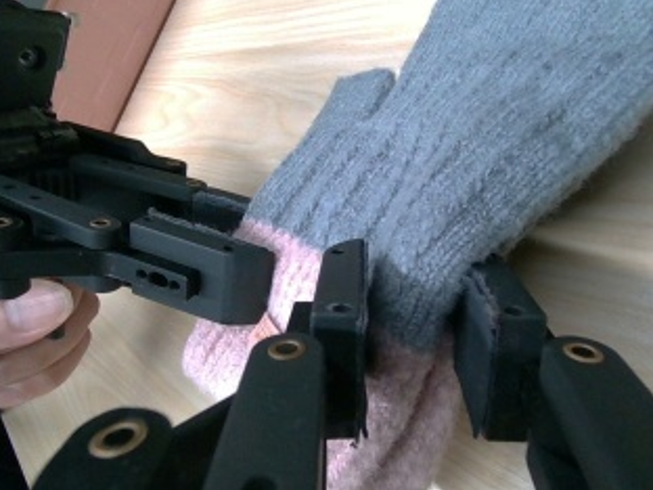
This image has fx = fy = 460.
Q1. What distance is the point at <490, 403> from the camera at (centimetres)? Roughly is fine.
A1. around 7 centimetres

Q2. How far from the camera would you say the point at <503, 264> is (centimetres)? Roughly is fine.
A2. around 9 centimetres

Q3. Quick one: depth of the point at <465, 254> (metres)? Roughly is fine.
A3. around 0.09 metres

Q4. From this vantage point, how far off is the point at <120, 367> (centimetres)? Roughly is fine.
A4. around 26 centimetres

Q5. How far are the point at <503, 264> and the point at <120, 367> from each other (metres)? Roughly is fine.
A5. around 0.24 metres

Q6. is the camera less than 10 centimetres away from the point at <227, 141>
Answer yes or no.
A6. no

